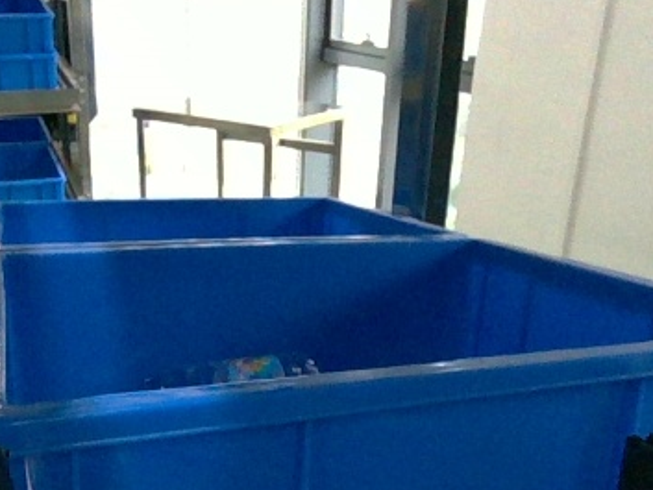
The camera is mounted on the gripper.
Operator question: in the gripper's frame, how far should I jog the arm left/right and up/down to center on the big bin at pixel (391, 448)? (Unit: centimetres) It's 5.3 cm to the right and 16.6 cm down.
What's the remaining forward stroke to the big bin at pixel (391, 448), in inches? Approx. 7.4 in.
